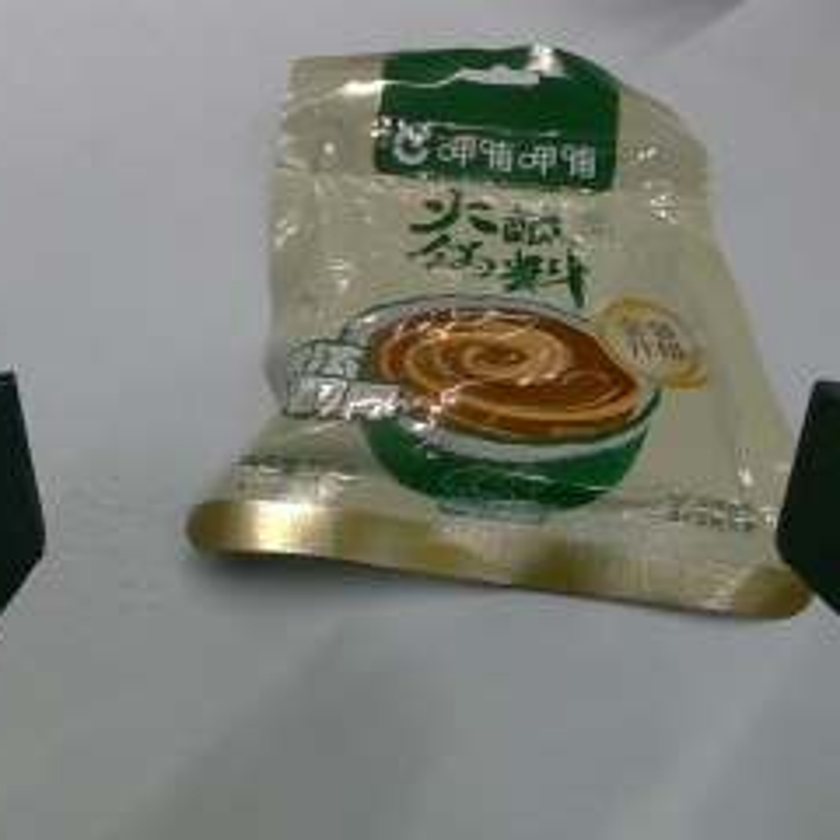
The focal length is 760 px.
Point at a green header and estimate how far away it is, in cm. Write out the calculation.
Location: (495, 113)
Edge pixels: (382, 105), (616, 122)
Span in the image = √((616 − 382)² + (122 − 105)²) = 235 px
Real span ≈ 7.1 cm
Depth = focal length × real span ÷ span in the image = 760 × 7.1 ÷ 235 = 23.0 cm
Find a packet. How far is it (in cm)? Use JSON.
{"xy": [530, 439], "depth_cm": 15.4}
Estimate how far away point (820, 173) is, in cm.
23.3
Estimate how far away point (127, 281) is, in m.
0.21
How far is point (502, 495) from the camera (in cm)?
15.0
